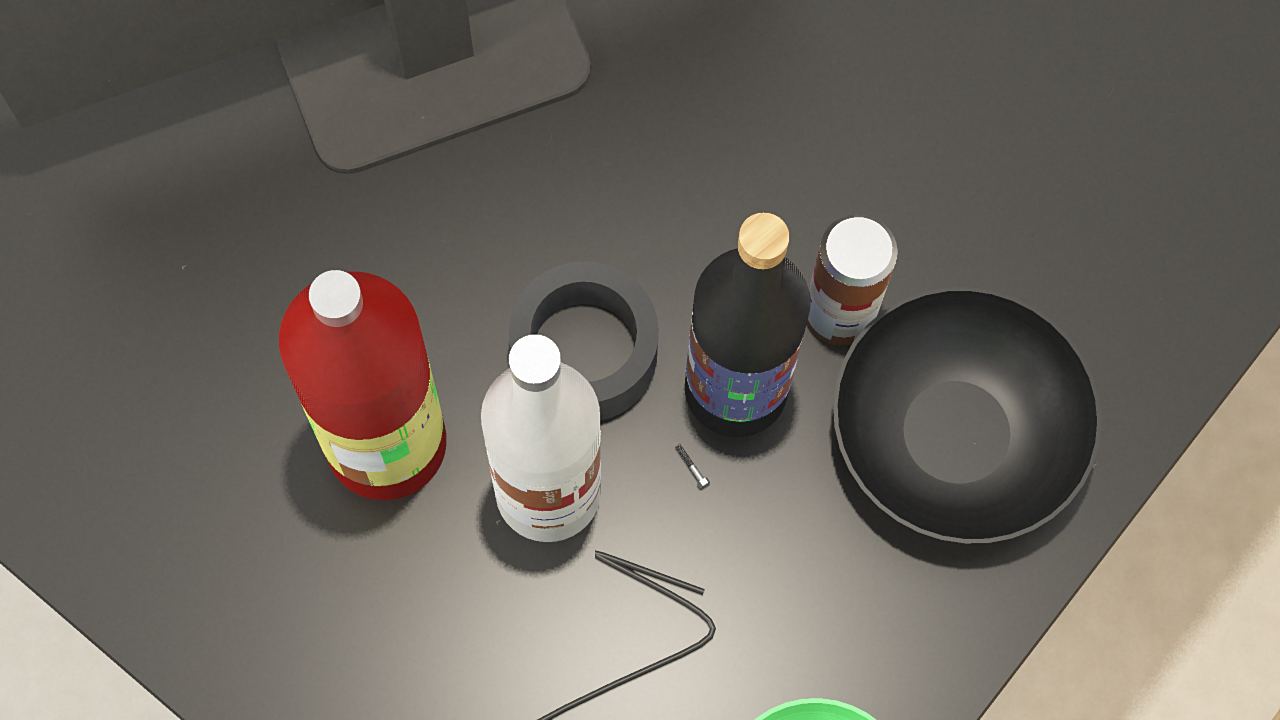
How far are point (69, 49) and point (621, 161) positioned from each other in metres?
0.414

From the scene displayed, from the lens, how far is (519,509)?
1.476 metres

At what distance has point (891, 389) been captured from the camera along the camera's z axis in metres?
1.580

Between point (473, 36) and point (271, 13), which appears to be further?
point (473, 36)

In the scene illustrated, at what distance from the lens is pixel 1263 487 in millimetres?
2517

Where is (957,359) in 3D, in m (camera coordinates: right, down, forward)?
(0.233, 0.000, 1.589)

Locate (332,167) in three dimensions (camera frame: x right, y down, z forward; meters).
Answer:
(-0.231, -0.145, 1.632)

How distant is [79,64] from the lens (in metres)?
1.500

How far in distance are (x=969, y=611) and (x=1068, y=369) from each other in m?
0.188

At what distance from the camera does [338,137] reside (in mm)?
1635

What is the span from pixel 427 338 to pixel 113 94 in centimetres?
28.5

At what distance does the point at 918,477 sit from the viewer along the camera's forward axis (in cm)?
156.2

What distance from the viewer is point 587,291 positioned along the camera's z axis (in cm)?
157.9

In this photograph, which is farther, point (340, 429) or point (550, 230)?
point (550, 230)

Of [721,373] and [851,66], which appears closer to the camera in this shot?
[721,373]

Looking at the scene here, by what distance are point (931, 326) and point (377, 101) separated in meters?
0.451

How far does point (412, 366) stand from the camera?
4.413 feet
